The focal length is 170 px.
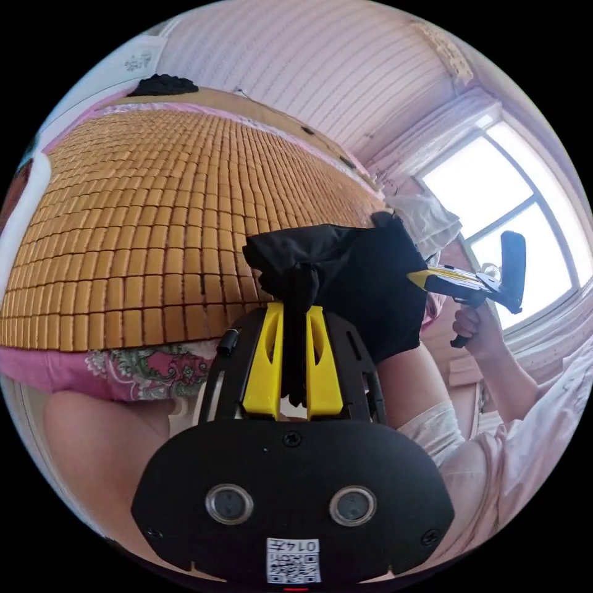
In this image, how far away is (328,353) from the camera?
8.3cm

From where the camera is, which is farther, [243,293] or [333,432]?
[243,293]

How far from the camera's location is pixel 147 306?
0.152 meters

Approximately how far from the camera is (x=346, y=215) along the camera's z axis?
1.856 feet

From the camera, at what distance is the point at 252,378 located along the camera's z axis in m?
0.069

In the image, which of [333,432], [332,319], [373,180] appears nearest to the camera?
[333,432]

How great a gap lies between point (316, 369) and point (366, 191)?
1302 millimetres

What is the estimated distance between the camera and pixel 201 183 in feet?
0.832

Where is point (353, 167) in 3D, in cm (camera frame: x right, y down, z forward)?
(44.1, -110.7, 113.6)

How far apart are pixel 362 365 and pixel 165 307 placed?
20.4cm

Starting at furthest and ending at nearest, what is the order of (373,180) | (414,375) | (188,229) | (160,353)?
(373,180), (414,375), (188,229), (160,353)

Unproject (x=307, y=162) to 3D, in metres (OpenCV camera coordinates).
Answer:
(0.037, -0.599, 0.604)

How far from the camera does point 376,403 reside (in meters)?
0.061

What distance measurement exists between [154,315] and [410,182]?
2.613 m

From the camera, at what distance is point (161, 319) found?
0.158 meters

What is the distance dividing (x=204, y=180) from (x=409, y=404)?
0.602 metres

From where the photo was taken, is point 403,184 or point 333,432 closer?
point 333,432

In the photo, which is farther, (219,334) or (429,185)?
(429,185)

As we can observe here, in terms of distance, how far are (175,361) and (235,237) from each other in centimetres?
19.9

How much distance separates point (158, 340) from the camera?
0.149 m

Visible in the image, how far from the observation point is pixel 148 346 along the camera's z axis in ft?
0.470

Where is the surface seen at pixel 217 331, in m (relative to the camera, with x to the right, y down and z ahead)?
(-0.097, 0.034, 0.192)

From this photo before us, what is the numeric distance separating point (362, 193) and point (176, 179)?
1.004 metres
